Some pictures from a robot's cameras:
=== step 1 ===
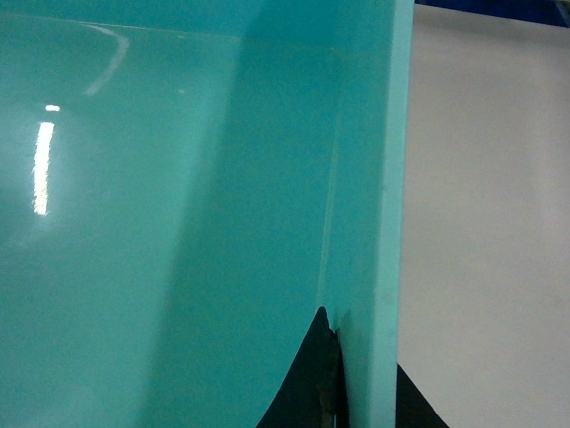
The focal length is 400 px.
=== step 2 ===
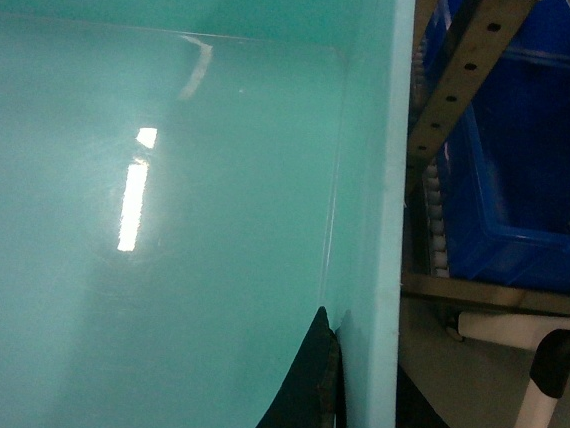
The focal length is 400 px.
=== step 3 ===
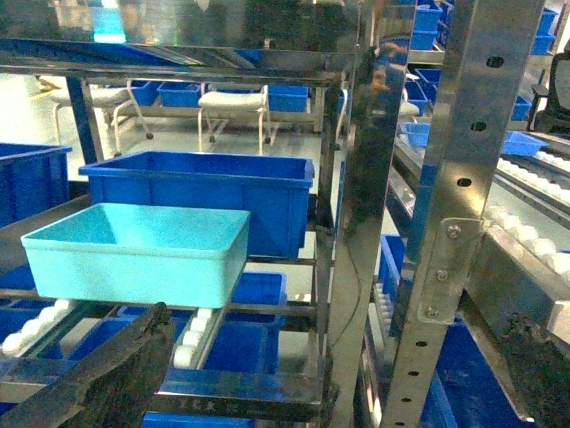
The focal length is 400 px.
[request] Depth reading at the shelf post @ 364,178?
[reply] 32.7 cm
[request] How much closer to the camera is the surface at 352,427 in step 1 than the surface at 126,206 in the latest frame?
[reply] 77.0 cm
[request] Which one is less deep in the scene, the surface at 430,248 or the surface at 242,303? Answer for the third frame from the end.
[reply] The surface at 242,303
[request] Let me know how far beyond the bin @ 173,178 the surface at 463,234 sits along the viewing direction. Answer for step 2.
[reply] 47.7 cm
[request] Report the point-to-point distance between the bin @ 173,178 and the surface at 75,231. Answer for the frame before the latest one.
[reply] 4.4 cm
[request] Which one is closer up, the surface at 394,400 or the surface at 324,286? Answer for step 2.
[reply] The surface at 394,400
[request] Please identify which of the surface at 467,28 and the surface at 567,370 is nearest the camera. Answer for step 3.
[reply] The surface at 567,370
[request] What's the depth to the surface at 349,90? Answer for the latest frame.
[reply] 32.1 cm
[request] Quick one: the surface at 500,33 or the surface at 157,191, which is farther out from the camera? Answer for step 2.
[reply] The surface at 500,33
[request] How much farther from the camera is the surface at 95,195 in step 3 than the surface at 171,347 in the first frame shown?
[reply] 71.0 cm
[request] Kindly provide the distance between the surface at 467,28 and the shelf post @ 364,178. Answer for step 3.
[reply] 13.1 cm
